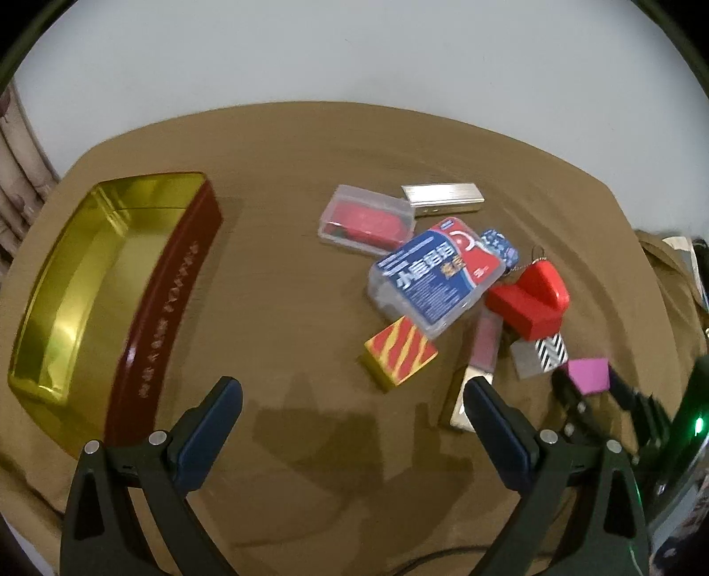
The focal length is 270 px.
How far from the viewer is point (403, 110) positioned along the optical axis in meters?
0.351

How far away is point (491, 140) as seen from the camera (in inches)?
13.13

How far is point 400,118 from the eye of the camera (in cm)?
33.5

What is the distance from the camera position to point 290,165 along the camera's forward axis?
0.263 metres

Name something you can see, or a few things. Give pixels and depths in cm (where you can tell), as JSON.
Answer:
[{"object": "blue-labelled clear box", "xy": [437, 274]}, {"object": "red block", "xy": [531, 301], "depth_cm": 16.1}, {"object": "open gold-lined red tin", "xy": [89, 282]}, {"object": "yellow striped block", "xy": [399, 356], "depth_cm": 14.2}, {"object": "silver case", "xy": [442, 198], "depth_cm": 23.3}, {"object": "gold cap", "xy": [477, 367], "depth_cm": 15.3}]

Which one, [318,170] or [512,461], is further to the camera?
[318,170]

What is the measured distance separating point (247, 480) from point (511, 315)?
197 millimetres

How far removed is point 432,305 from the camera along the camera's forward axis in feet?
0.514

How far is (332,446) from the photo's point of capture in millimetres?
148

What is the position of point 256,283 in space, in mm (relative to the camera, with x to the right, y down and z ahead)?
(-71, -12, 195)

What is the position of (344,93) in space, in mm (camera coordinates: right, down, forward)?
(-13, -348, 367)

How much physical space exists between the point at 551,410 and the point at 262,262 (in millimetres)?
256

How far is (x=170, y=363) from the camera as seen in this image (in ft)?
0.530

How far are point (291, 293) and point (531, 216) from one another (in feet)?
0.888

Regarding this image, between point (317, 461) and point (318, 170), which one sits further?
point (318, 170)

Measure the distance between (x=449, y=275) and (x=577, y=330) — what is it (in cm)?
15.4

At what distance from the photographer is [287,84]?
1.144ft

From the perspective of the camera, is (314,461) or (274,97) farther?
(274,97)
